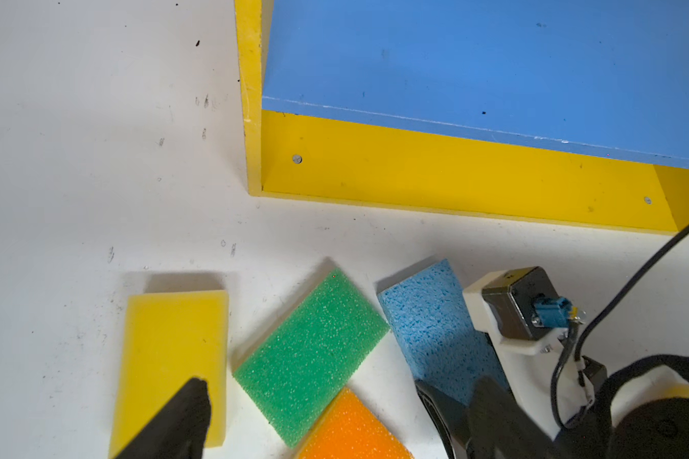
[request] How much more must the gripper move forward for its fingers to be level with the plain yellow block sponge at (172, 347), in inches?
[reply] 4.6 inches
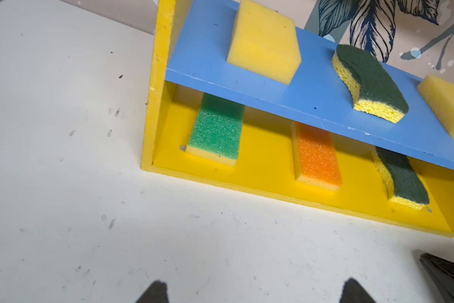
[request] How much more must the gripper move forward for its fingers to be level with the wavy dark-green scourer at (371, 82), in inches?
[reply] 9.3 inches
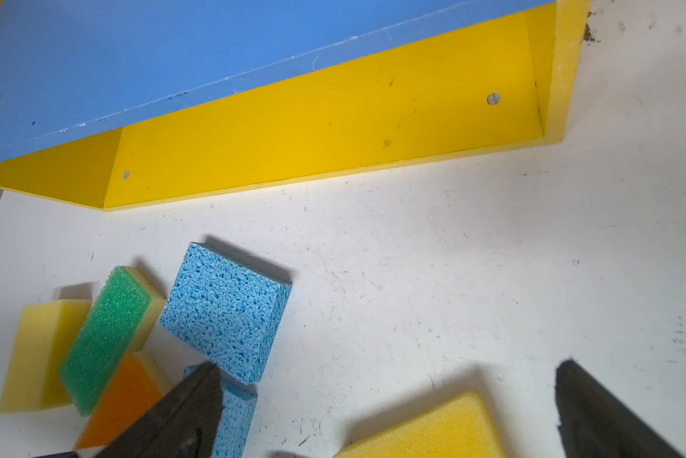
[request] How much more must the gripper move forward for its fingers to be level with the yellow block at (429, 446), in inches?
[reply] 2.0 inches
